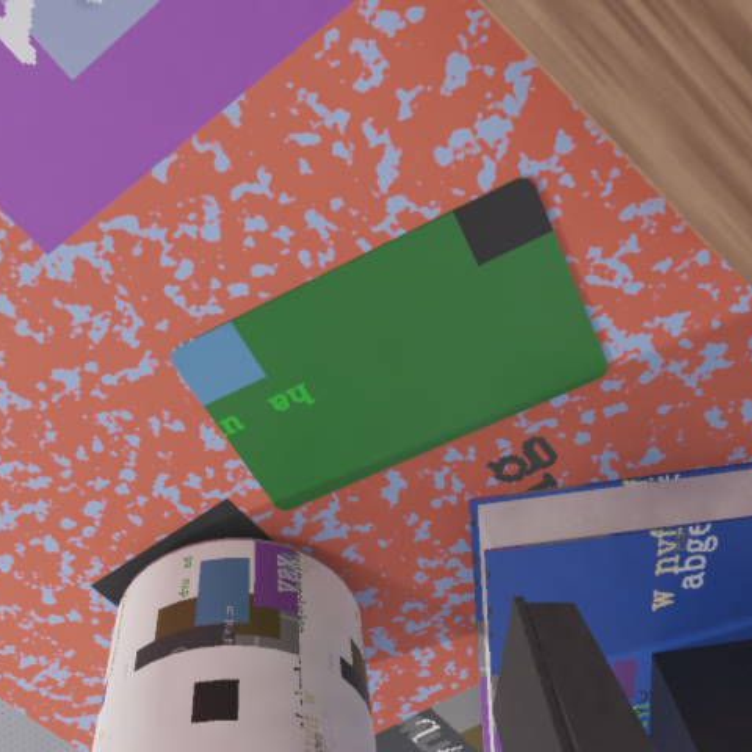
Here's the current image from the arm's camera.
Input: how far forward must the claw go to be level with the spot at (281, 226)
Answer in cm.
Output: 10.9 centimetres
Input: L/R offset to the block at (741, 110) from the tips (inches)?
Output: 3.4 inches to the right
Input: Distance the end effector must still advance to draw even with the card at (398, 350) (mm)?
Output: 109 millimetres
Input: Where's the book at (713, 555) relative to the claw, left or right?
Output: right
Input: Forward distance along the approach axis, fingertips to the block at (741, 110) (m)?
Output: 0.086 metres
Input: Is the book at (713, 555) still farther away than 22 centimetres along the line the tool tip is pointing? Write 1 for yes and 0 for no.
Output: 0
